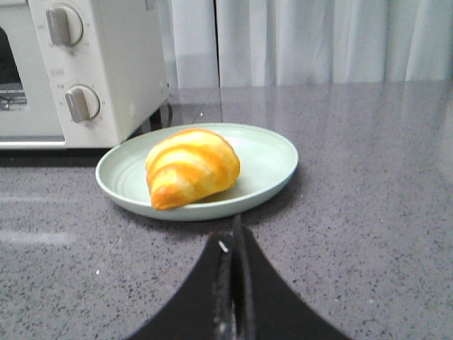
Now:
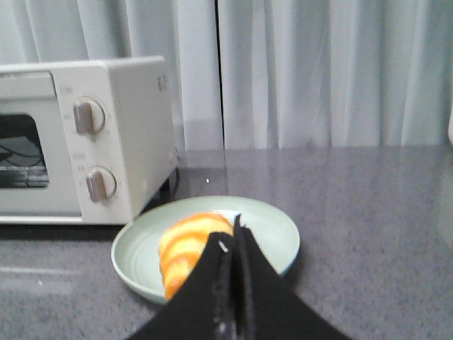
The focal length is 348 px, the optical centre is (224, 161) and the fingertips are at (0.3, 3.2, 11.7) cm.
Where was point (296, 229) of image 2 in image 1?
[294, 149]
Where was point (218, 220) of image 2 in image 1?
[211, 134]
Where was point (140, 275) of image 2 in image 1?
[127, 191]
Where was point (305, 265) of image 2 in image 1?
[303, 183]
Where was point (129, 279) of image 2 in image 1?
[114, 193]
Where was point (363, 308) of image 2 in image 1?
[364, 219]
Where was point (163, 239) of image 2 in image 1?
[150, 154]
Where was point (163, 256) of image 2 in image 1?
[150, 169]
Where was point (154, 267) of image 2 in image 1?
[142, 183]
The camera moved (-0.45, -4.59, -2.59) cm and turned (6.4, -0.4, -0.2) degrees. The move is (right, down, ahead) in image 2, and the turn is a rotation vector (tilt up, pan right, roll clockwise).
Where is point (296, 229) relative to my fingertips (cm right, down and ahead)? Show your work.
Match in image 1: (294, 149)
Lens distortion: small
With the camera's turn undone = (294, 149) rotated by (-6.4, 0.4, 0.2) degrees = (297, 188)
Parallax in y = 188 − 229 = -41 px
Pixels from centre = 188 − 161 = 27 px
Depth = (focal length × move down − pixels from centre × move ahead) / parallax = (348 × (-4.59) − 27 × (-2.59)) / (-41) = (-1597.32 − (-69.93)) / (-41) = -1527.39 / (-41) = 37.3 cm
Right of the camera = (x − centre x) × depth / focal length = (296 − 224) × 37.3 / 348 = 7.7 cm
Down from the camera = (y − centre y) × depth / focal length = (229 − 161) × 37.3 / 348 = 7.3 cm
From the fingertips = (right, down, depth) − fingertips = (7.7, 7.3, 37.3) − (0.3, 3.2, 11.7) = (7.4, 4.1, 25.6) cm
Between the fingers? no
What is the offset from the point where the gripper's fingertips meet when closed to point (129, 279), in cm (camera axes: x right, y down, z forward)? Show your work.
Match in image 1: (114, 193)
Lens distortion: small
With the camera's turn undone = (114, 193) rotated by (-6.4, 0.4, 0.2) degrees = (115, 232)
Parallax in y = 232 − 279 = -47 px
Pixels from centre = 232 − 161 = 71 px
Depth = (focal length × move down − pixels from centre × move ahead) / parallax = (348 × (-4.59) − 71 × (-2.59)) / (-47) = (-1597.32 − (-183.89)) / (-47) = -1413.43 / (-47) = 30.1 cm
Right of the camera = (x − centre x) × depth / focal length = (129 − 224) × 30.1 / 348 = -8.2 cm
Down from the camera = (y − centre y) × depth / focal length = (279 − 161) × 30.1 / 348 = 10.2 cm
From the fingertips = (right, down, depth) − fingertips = (-8.2, 10.2, 30.1) − (0.3, 3.2, 11.7) = (-8.5, 7.0, 18.4) cm
Between the fingers? no
